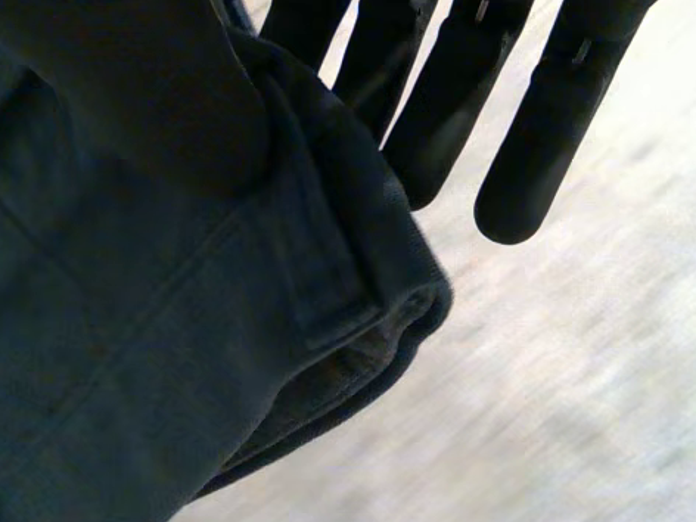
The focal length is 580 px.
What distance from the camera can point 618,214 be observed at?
577 mm

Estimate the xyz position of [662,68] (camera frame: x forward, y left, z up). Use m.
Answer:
(0.654, -0.358, 0.219)

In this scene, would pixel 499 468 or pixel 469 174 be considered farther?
pixel 469 174

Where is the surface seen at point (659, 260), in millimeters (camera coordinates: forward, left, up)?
(555, -294, 1)

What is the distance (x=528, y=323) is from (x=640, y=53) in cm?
37.3

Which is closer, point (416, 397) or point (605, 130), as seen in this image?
point (416, 397)

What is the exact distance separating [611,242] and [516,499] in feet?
0.84

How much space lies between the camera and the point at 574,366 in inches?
20.18

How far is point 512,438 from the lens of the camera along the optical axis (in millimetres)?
488

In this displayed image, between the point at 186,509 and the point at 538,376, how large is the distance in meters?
0.31

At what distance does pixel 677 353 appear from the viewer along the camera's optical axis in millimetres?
516

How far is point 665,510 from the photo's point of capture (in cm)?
46.2

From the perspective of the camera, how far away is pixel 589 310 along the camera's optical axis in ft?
1.75

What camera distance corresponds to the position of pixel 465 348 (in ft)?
1.71

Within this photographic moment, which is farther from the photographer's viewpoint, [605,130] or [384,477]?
[605,130]

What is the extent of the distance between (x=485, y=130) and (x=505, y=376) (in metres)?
0.27

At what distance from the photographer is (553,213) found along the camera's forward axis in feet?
1.90

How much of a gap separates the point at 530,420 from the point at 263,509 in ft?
0.75

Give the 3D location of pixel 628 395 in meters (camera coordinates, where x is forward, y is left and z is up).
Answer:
(0.501, -0.236, -0.113)

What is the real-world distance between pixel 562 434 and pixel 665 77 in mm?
426

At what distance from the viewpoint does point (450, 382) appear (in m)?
0.51
